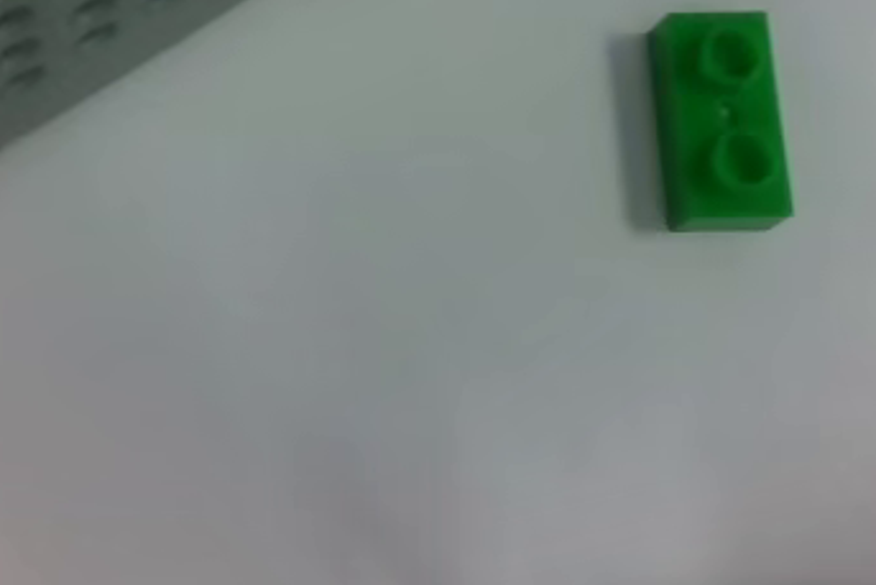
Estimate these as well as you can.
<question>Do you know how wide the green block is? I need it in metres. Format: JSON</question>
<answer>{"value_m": 0.018}</answer>
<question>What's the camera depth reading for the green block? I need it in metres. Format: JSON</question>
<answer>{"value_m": 0.233}</answer>
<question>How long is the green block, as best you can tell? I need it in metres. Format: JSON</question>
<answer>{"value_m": 0.033}</answer>
